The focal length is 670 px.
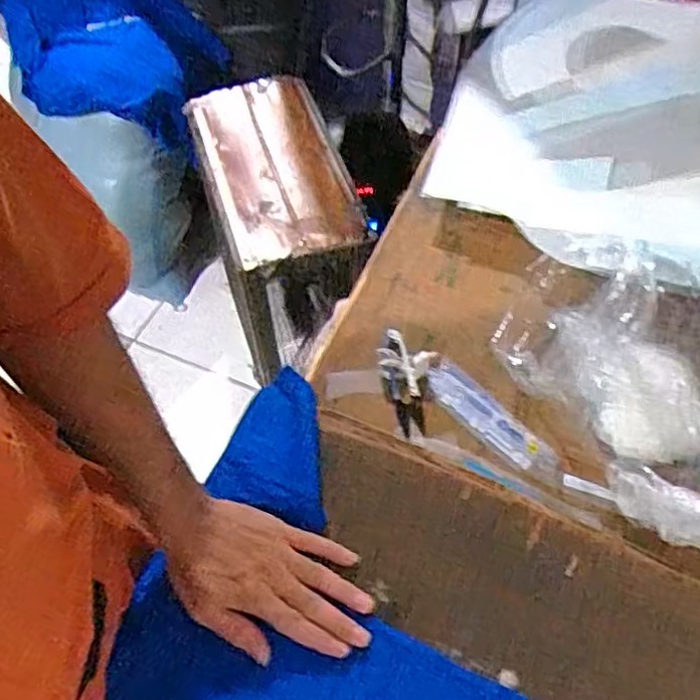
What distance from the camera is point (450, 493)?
619 mm

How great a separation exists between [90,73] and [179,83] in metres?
0.183

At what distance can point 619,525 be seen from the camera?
0.645 metres

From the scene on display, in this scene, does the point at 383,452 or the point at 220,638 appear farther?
the point at 383,452

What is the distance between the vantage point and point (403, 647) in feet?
1.793

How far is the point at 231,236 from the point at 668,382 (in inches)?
29.32

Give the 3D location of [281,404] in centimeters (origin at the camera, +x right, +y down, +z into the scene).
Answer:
(-6.8, 5.4, 66.6)

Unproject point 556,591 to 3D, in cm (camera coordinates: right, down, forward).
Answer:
(17.8, 20.8, 58.1)

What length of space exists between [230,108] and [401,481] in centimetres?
95.3

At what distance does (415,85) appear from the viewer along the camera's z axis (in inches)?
79.90

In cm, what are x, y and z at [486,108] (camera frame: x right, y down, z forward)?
(17.7, -31.5, 87.8)

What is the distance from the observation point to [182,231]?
5.413 ft

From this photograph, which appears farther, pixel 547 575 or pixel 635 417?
pixel 635 417

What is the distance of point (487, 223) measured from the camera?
798mm

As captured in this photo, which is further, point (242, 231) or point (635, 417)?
point (242, 231)

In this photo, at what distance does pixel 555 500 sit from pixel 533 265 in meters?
0.266

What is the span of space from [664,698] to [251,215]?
3.038ft

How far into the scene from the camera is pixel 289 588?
0.556 metres

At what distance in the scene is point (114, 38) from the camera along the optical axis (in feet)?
4.712

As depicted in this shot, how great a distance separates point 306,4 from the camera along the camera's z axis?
1.595 m

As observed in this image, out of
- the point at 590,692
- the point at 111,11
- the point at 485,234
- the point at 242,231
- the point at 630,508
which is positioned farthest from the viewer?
the point at 111,11

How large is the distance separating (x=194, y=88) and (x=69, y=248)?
117.2 cm

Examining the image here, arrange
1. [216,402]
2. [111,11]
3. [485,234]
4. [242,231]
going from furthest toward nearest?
[216,402], [111,11], [242,231], [485,234]
